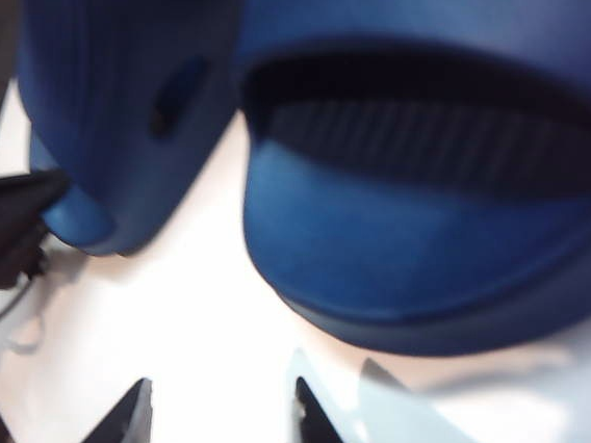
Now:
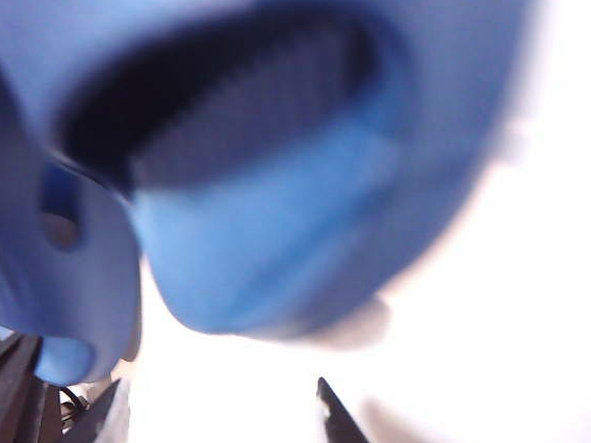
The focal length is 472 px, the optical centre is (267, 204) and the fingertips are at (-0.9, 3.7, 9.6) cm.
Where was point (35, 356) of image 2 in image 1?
[51, 201]
